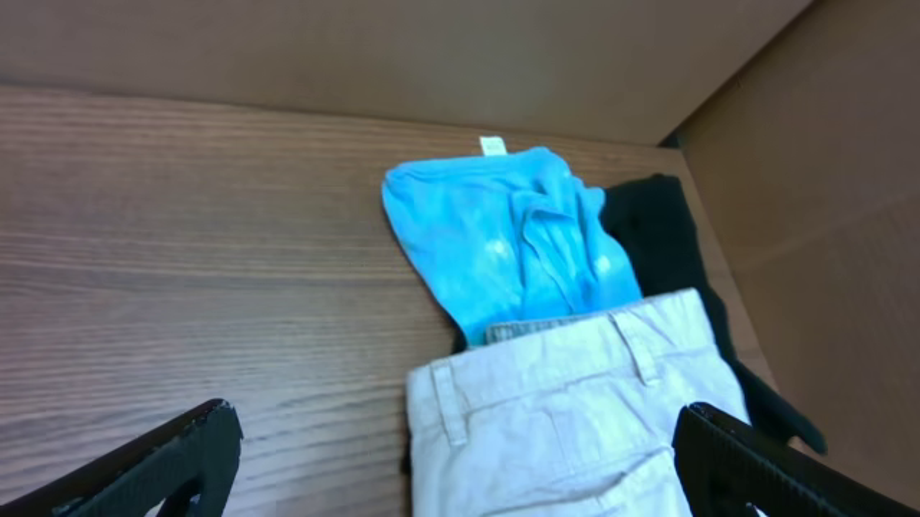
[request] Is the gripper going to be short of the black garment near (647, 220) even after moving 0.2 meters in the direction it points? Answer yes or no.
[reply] Yes.
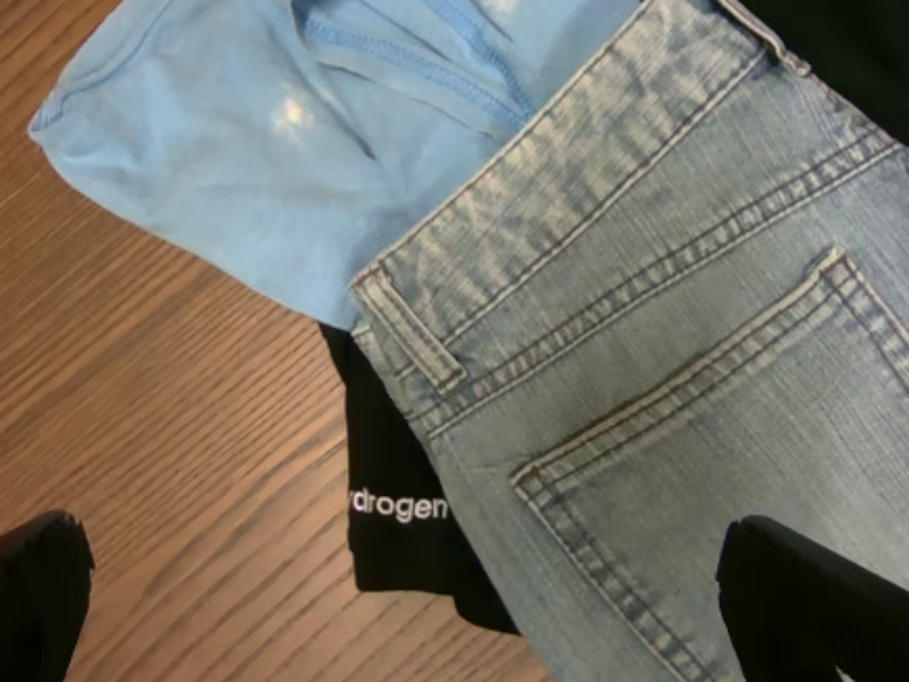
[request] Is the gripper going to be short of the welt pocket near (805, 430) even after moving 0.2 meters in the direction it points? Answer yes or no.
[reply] No.
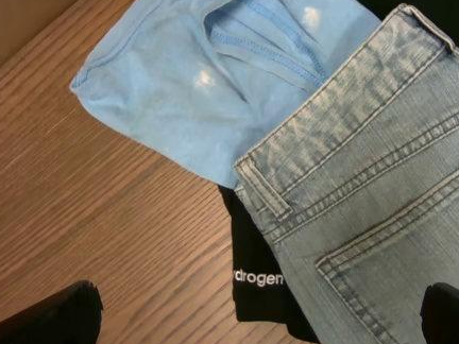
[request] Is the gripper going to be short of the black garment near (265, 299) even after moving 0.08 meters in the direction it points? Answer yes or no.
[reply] Yes.
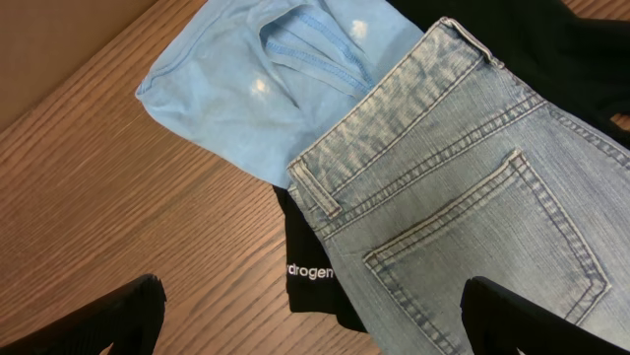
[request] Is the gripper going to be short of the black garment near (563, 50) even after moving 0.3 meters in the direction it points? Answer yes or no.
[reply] No.
